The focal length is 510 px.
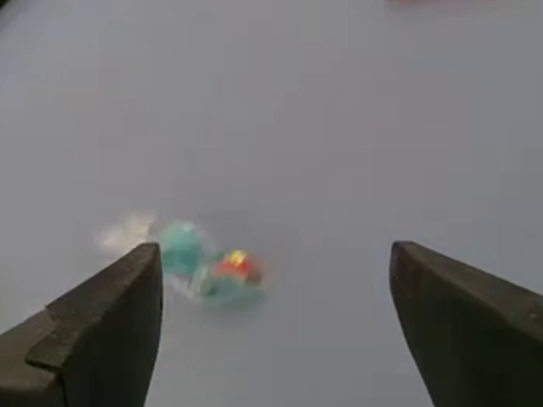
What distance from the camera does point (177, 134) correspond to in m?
0.24

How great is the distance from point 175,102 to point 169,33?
0.158 ft

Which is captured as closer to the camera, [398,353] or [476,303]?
[476,303]

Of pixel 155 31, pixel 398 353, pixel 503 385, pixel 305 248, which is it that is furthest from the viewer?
pixel 155 31

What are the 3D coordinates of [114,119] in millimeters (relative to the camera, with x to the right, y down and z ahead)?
(-80, -43, 250)

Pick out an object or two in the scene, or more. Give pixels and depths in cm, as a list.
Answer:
- teal candy [200,268]: 18.7 cm

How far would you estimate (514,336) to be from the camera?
0.230 feet

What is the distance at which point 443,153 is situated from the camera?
20.6 centimetres

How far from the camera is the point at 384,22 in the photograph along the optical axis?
0.787ft

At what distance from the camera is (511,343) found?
0.07 m

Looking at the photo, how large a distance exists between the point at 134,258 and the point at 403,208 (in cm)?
13.1

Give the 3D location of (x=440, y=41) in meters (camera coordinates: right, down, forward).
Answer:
(0.075, -0.072, 0.229)

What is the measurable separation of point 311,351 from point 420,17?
158 mm

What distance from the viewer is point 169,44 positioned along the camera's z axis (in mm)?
264

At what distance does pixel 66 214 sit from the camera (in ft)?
0.76

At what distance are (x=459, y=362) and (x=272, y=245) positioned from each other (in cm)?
12.5

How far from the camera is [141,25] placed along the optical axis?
0.28 m
